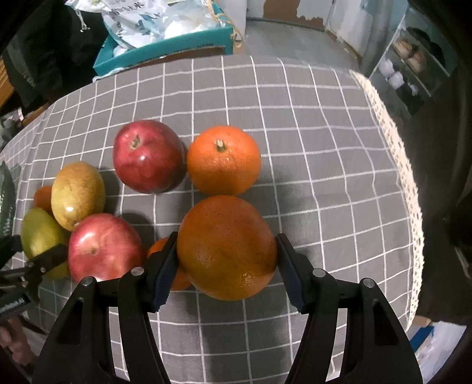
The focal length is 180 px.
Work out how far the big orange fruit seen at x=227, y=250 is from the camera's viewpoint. That's 8.2 cm.
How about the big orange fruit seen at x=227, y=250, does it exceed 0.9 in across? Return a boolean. True
